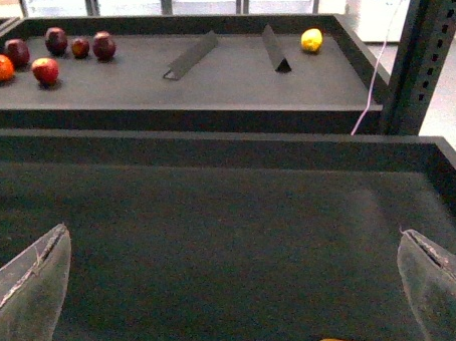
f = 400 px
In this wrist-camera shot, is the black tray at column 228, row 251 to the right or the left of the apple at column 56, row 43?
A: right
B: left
A: right
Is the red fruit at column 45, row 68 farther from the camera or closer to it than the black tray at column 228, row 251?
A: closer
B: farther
B: farther
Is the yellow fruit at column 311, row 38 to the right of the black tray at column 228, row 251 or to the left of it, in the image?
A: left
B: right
B: right
